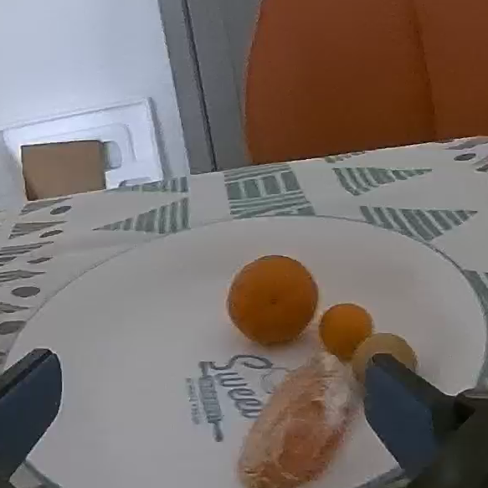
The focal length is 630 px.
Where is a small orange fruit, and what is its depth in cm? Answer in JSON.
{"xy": [272, 295], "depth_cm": 28.9}
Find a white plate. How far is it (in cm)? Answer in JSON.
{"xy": [141, 332], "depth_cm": 31.4}
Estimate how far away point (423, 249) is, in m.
0.288
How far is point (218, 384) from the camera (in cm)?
27.9
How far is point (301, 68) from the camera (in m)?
0.713
